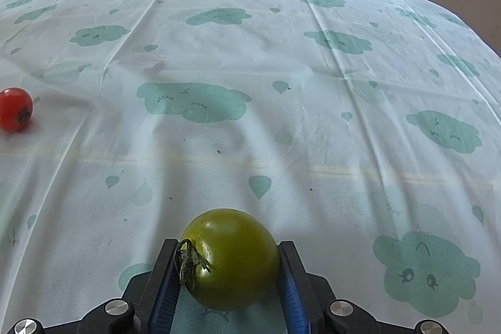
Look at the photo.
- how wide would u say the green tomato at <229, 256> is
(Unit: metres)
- 0.034 metres
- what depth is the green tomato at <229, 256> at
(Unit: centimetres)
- 9.6 centimetres
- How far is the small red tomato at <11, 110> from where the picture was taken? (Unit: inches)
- 6.4 inches
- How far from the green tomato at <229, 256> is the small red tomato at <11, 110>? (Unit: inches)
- 6.7 inches
